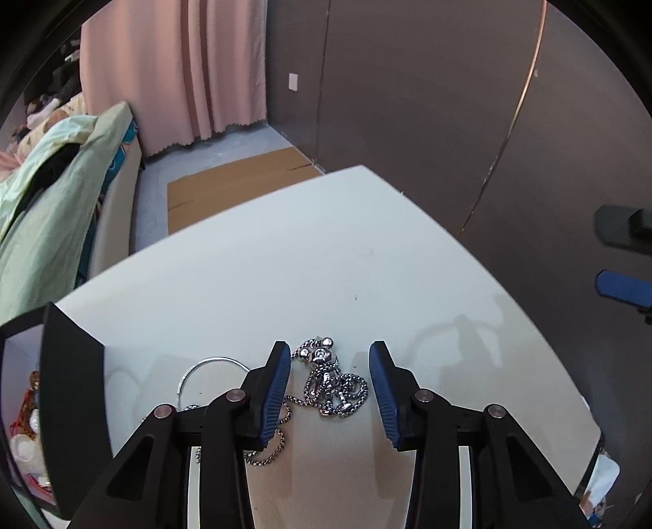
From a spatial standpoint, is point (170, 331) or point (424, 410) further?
point (170, 331)

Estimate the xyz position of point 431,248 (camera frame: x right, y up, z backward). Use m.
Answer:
(0.079, 0.027, -0.180)

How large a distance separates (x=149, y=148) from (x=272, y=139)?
2.400ft

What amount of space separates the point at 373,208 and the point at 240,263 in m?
0.115

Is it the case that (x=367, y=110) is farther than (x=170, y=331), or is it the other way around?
(x=367, y=110)

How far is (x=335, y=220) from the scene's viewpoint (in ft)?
0.623

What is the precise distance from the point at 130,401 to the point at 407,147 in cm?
71.5

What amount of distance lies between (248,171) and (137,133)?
0.755 m

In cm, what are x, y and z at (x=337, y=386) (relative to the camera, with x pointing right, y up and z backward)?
(0.5, -5.3, -12.0)

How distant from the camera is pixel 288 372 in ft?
0.370

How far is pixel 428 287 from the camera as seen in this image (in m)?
0.159

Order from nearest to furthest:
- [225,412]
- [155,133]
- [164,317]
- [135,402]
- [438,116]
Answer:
1. [225,412]
2. [135,402]
3. [164,317]
4. [438,116]
5. [155,133]

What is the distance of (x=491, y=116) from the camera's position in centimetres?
33.1

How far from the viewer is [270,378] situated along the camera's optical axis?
84 millimetres

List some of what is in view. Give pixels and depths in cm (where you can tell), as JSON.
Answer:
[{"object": "white table", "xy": [285, 260], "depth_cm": 16.6}, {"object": "black jewelry box", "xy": [69, 391]}, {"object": "figure pendant", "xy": [328, 381], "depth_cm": 12.1}, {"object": "thin silver bangle", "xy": [204, 372]}, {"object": "pink curtain", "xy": [179, 68]}]

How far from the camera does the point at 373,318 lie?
0.145m

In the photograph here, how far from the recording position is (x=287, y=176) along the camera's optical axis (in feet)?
3.230

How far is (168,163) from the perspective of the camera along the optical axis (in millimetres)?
1072
